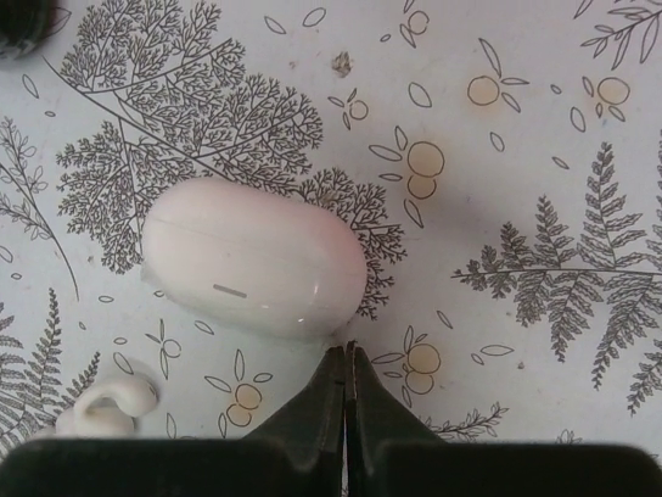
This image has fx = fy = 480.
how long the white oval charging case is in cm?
6.5cm
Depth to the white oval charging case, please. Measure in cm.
12.9cm
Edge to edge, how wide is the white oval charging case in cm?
3.8cm
